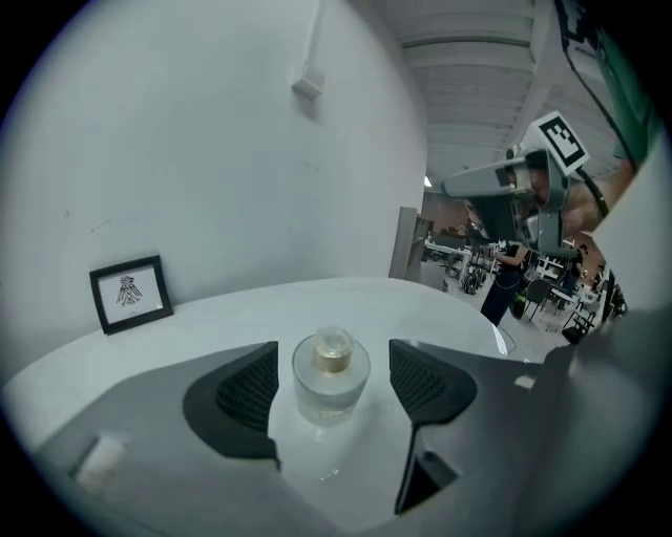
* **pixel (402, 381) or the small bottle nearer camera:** Pixel (402, 381).
